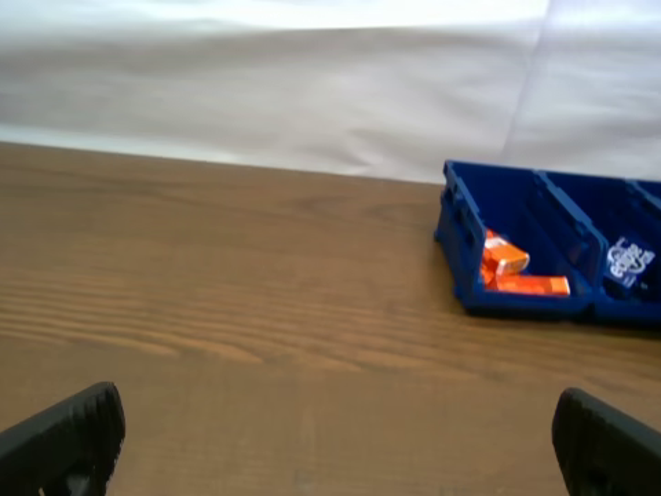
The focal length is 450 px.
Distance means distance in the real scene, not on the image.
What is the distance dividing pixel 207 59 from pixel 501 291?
431 millimetres

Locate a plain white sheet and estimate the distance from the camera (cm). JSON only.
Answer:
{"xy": [243, 83], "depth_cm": 55.3}

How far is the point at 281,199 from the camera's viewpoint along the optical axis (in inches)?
20.95

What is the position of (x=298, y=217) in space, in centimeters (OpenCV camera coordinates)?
(-3.6, -3.5, 50.0)

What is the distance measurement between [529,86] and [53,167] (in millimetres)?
593

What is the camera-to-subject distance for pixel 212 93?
562 millimetres

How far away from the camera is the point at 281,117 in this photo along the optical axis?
0.572 meters

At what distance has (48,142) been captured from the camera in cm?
61.0

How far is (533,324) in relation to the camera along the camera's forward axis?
0.379 m

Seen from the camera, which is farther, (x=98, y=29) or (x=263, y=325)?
(x=98, y=29)

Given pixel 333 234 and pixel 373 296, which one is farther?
pixel 333 234

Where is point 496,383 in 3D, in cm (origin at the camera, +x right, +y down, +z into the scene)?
(12.0, 9.8, 32.0)

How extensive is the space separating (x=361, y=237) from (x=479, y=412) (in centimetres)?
22.6

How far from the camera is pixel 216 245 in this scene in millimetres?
439

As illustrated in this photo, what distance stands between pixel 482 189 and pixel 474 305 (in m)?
0.160

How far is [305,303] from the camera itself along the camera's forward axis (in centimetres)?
37.7

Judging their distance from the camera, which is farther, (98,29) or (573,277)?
(98,29)

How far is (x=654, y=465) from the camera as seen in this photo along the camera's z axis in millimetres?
65
